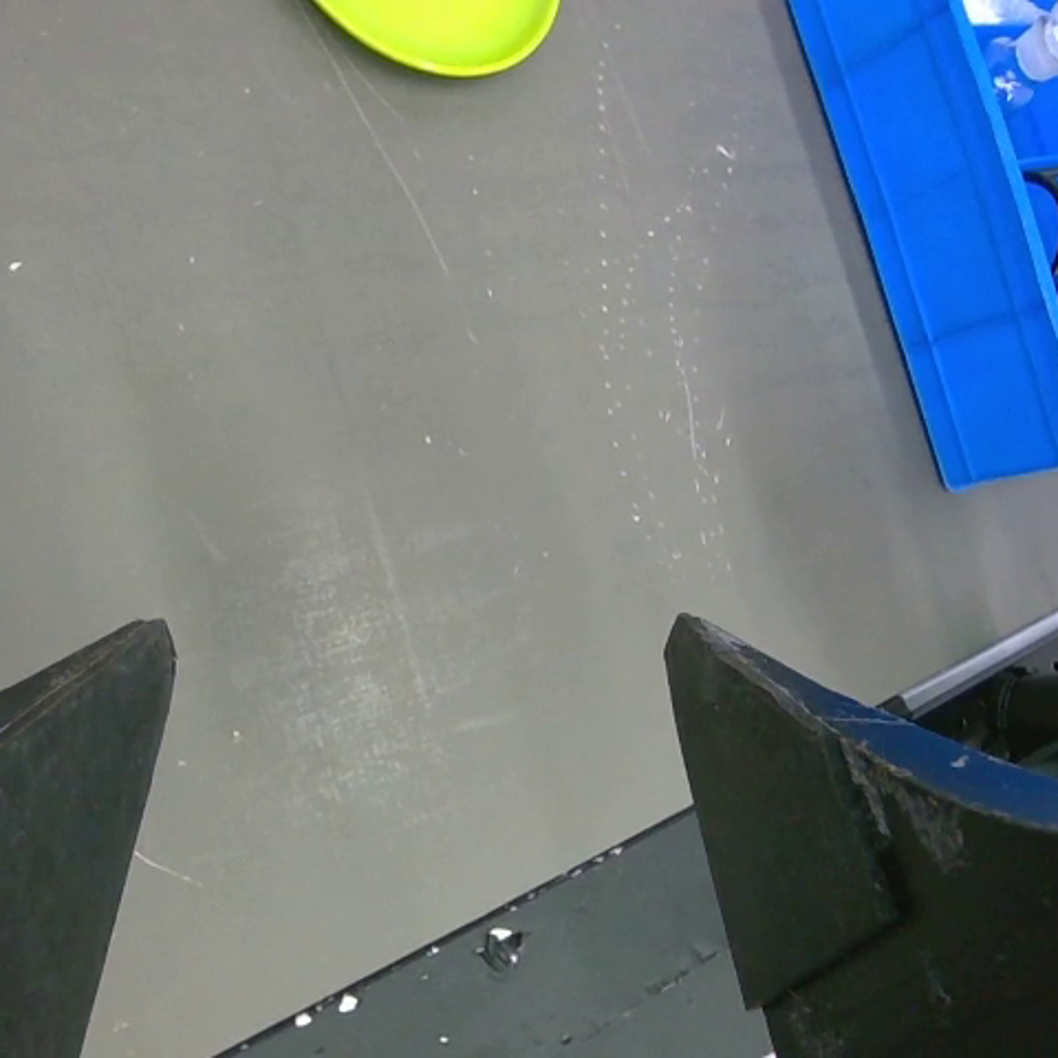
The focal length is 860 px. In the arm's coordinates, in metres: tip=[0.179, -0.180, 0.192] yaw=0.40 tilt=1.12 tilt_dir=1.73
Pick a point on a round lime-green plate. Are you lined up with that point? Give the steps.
Round lime-green plate: at (455, 38)
Going straight down, the gripper lands at: (202, 673)
Error right in the image ≈ 0.096 m
Error up in the image ≈ 0.286 m
Image right, in the arm's axes = (cos(yaw), sin(yaw)) = (cos(0.40), sin(0.40)) = (0.921, 0.389)
Image up, in the arm's axes = (-sin(yaw), cos(yaw)) = (-0.389, 0.921)
Move = error right × image right + error up × image up = 0.096 × (0.921, 0.389) + 0.286 × (-0.389, 0.921) = (-0.023, 0.301) m
Goal = tip + move = (0.179, -0.180) + (-0.023, 0.301) = (0.156, 0.121) m
Length of the move = √((-0.023)² + 0.301²) = 0.302 m
Lined up (within 0.02 m)? 0.302 ≥ 0.02, so no
